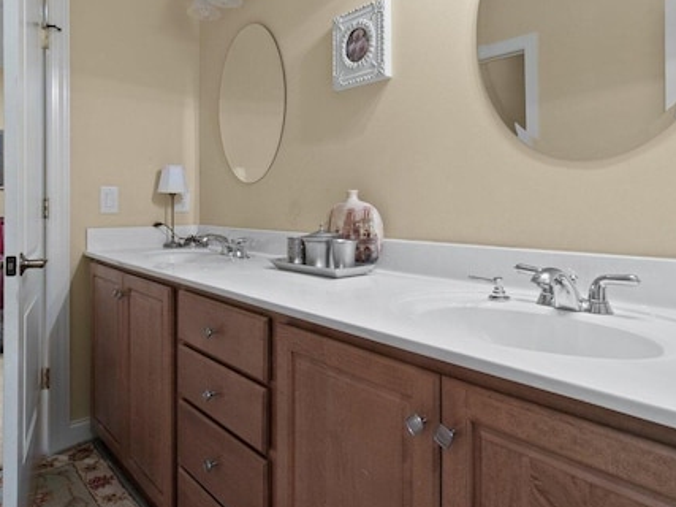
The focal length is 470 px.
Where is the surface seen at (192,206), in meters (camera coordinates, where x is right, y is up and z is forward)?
(-0.78, 0.25, 2.48)

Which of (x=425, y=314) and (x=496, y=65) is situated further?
(x=496, y=65)

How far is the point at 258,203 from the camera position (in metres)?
2.10

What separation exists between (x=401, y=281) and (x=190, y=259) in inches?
38.4

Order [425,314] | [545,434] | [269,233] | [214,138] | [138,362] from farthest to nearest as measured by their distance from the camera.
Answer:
[214,138], [269,233], [138,362], [425,314], [545,434]

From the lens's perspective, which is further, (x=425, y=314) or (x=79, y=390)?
(x=79, y=390)

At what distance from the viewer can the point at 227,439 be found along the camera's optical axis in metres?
1.19

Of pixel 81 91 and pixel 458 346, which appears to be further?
pixel 81 91

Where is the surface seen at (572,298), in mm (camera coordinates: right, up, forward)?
(466, -87, 966)

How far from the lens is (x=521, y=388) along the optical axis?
624 millimetres

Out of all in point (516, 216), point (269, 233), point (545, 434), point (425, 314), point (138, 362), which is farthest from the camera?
point (269, 233)

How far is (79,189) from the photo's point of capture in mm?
2091

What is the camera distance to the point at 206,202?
244 cm

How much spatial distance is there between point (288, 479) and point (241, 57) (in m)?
1.82

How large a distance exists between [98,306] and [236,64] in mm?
1251

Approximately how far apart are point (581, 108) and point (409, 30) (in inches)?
23.7

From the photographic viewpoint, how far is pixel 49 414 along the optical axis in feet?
6.82

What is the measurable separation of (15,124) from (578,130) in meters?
1.41

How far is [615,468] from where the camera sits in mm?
542

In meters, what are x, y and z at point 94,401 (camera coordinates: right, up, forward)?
(-1.09, -0.65, 2.13)

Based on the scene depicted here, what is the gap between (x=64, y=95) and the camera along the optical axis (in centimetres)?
200

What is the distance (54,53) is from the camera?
1.96 meters

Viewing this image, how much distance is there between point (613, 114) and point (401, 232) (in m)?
0.66
